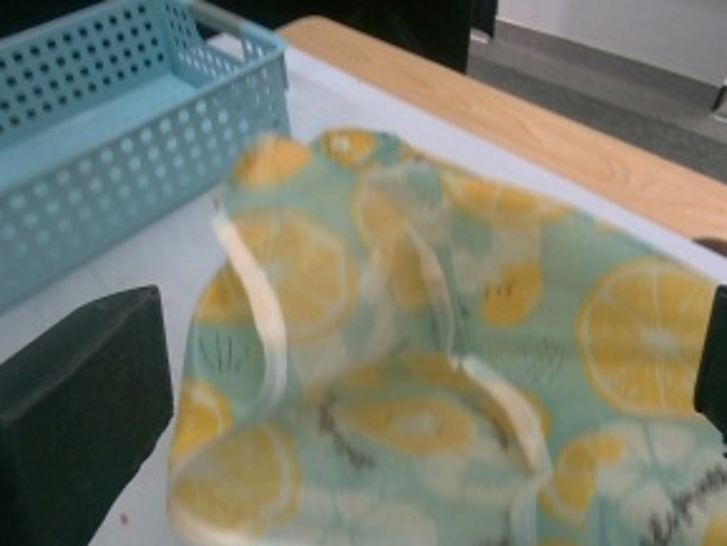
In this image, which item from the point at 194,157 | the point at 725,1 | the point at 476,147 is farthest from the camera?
the point at 725,1

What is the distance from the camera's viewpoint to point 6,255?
1.152ft

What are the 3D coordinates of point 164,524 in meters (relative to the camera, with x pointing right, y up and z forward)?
(-0.097, -0.123, 0.269)

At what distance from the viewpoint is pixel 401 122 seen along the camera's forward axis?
0.489 metres

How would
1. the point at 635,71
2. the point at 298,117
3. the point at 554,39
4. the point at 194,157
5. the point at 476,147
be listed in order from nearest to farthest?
the point at 194,157 < the point at 476,147 < the point at 298,117 < the point at 635,71 < the point at 554,39

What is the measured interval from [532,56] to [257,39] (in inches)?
61.94

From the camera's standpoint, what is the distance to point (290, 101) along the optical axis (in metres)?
0.523

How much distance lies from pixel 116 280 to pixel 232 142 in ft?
0.448

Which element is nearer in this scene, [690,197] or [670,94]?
[690,197]

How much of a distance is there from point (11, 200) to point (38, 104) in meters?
0.215

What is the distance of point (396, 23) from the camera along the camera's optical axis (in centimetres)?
149.3

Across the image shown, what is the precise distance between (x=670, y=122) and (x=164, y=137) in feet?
4.983

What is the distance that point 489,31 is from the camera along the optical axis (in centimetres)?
187.7

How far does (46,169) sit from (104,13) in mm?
243

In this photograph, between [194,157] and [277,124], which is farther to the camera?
[277,124]

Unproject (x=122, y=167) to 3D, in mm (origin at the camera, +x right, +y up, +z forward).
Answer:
(-164, 72, 376)

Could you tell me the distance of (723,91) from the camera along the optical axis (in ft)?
4.823

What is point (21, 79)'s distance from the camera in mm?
483

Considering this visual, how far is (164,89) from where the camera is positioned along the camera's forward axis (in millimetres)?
555

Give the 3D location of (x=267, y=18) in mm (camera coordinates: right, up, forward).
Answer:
(-226, 604, 1305)

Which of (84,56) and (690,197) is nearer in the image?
(690,197)

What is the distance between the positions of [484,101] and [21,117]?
16.78 inches

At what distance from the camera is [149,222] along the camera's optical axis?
0.418m
